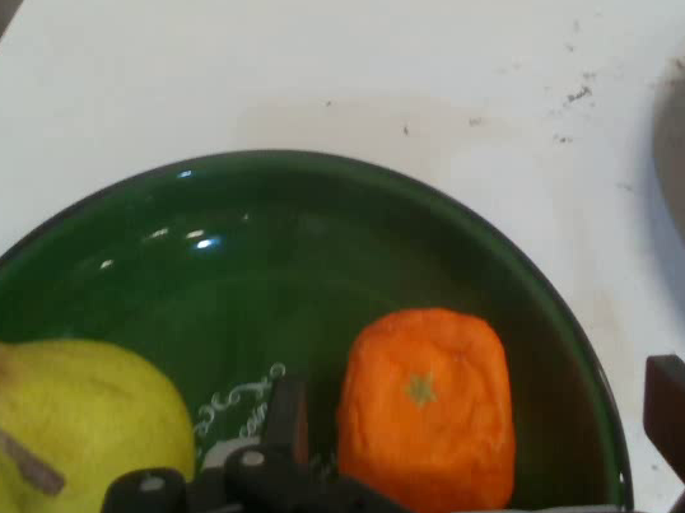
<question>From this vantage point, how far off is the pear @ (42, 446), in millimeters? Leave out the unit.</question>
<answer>182</answer>
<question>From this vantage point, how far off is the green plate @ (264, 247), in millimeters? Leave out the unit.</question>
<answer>288</answer>
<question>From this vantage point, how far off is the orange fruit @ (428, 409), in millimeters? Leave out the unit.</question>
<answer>214</answer>
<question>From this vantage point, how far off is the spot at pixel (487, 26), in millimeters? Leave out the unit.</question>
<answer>355</answer>
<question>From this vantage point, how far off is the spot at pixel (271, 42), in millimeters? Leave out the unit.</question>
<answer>352</answer>
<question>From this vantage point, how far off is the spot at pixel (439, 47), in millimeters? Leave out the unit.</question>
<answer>349</answer>
